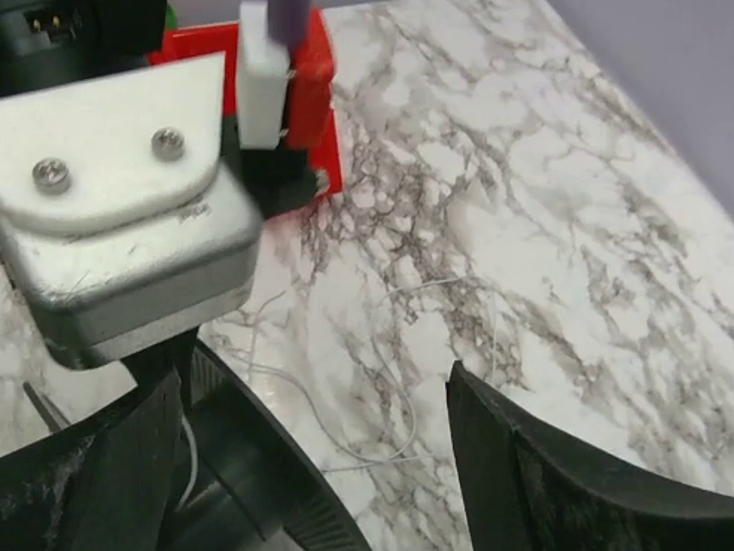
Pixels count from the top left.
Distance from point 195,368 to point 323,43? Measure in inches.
7.8 inches.
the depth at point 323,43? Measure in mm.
98 millimeters.
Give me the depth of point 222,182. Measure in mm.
103 millimeters.
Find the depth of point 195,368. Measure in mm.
265 millimeters.
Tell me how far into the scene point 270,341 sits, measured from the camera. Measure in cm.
45.9 centimeters.
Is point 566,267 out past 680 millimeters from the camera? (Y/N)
N.
